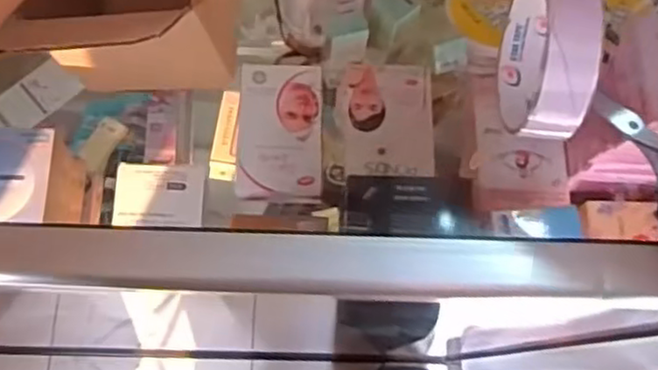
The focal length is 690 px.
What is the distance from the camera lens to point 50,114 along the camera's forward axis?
0.81 metres

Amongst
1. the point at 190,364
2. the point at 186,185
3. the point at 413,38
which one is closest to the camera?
the point at 186,185

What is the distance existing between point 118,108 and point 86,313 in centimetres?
67.0

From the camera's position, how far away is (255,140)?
0.58 meters

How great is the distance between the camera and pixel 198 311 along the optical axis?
1359 mm

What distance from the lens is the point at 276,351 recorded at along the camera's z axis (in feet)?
4.44

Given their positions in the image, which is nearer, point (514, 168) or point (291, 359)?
point (514, 168)

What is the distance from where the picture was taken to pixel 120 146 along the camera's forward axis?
0.78 metres

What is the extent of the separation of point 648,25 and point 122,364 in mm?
1159

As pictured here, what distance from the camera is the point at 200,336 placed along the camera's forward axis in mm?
1354

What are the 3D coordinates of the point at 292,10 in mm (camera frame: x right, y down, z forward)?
(-33, -156, 604)

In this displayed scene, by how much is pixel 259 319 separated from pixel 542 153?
904mm

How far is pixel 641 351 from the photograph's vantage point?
2.038ft

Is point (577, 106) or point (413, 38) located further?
point (413, 38)

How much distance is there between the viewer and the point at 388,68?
584mm

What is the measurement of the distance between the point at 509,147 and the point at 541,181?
0.04m

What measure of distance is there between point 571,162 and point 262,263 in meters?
0.26

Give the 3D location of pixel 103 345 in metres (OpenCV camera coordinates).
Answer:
(-0.440, 0.309, 1.335)

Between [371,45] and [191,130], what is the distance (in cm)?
30.3

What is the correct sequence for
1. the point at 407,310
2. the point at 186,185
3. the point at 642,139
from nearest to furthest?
the point at 642,139 < the point at 186,185 < the point at 407,310

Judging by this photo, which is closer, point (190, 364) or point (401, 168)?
point (401, 168)

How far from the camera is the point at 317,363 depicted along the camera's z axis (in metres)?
1.35

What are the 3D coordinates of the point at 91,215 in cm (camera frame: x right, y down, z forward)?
(-20.0, 2.5, 56.7)
